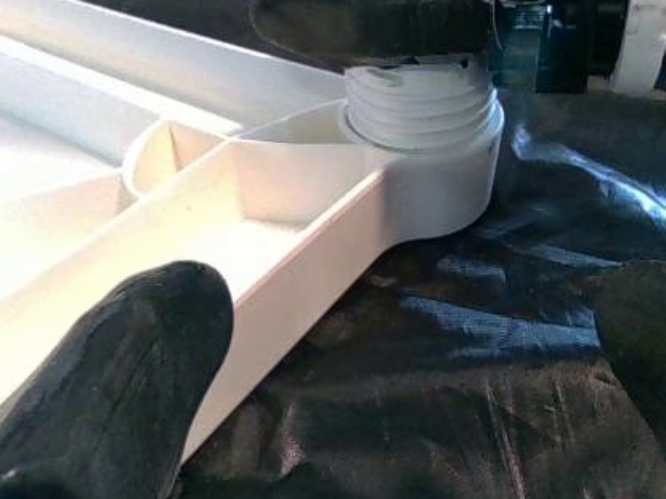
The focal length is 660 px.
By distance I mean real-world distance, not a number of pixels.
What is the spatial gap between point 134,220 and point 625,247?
0.149m

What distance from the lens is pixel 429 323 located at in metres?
0.189

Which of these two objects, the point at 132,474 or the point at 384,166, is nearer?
the point at 132,474

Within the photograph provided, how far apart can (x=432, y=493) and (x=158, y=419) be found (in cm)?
9.3

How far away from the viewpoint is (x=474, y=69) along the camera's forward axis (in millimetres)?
181

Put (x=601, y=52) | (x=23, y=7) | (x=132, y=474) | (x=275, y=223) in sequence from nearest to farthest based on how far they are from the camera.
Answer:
(x=132, y=474) < (x=601, y=52) < (x=275, y=223) < (x=23, y=7)

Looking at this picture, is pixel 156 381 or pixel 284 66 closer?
pixel 156 381

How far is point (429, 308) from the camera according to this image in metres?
0.192

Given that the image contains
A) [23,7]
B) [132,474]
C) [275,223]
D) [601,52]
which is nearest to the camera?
[132,474]

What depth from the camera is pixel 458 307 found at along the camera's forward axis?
0.192 meters

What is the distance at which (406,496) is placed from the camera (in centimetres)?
15.2

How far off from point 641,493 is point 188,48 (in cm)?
22.4

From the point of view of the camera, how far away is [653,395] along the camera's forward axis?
0.086 meters

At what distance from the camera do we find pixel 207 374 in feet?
0.310

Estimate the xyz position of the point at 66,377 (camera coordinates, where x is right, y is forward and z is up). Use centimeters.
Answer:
(-2.7, 6.8, -1.3)

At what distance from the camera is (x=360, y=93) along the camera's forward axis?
19.4cm

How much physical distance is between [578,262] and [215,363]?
138mm

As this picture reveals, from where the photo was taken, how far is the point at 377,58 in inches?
6.71

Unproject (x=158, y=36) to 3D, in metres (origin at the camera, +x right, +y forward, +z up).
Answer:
(-0.074, 0.278, 0.090)

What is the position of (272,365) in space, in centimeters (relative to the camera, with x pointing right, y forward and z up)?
(-1.6, 18.2, -3.1)

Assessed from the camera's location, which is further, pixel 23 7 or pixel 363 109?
pixel 23 7

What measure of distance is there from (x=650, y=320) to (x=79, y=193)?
18.1 cm

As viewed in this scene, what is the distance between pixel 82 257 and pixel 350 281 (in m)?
0.076
